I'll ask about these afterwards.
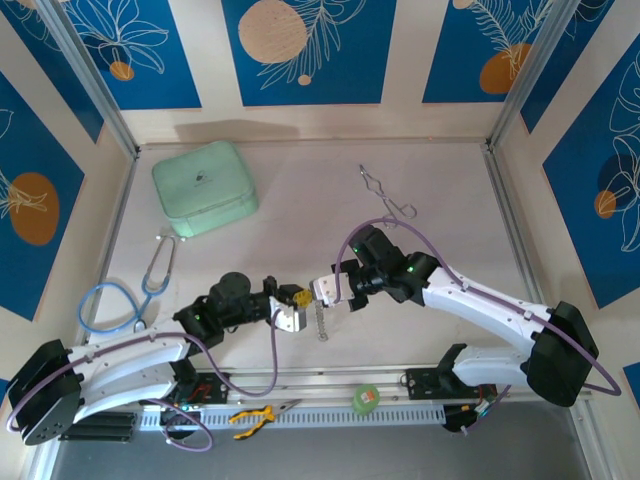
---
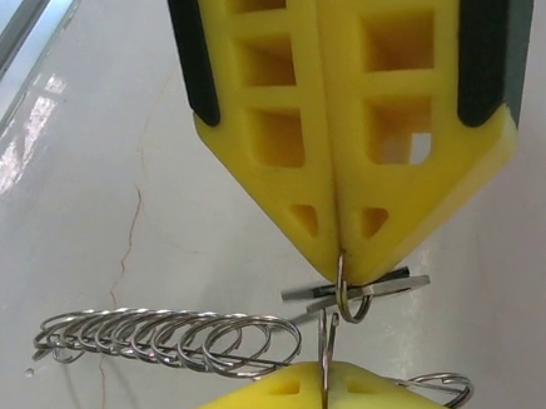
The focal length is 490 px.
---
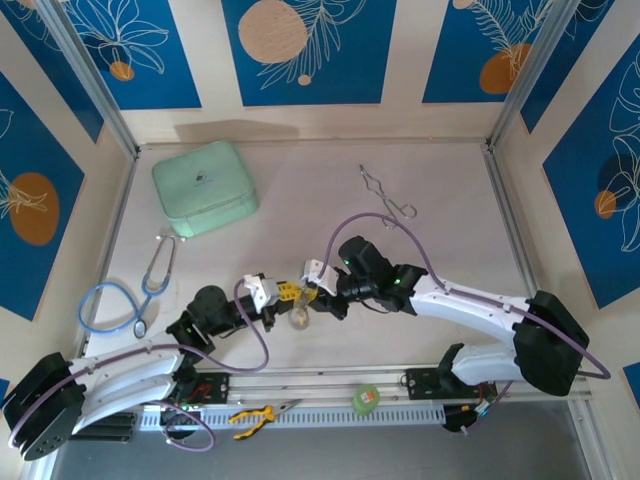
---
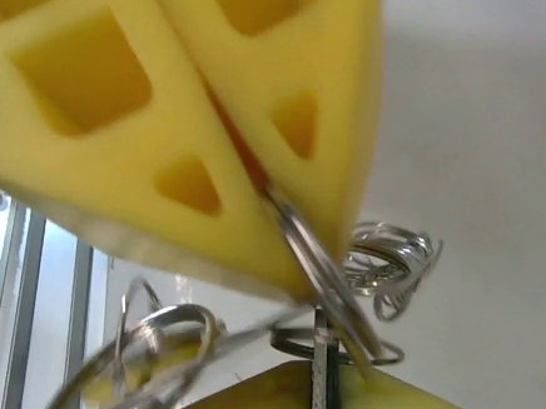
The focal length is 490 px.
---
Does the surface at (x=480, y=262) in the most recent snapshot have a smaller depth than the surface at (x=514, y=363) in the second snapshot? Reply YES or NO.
YES
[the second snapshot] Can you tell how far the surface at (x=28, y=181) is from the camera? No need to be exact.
about 225 millimetres
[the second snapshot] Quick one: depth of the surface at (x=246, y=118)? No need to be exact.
about 81 millimetres
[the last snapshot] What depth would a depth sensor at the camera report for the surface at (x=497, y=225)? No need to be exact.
about 232 millimetres
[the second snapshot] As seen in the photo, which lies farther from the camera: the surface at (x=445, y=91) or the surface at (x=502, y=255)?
the surface at (x=502, y=255)
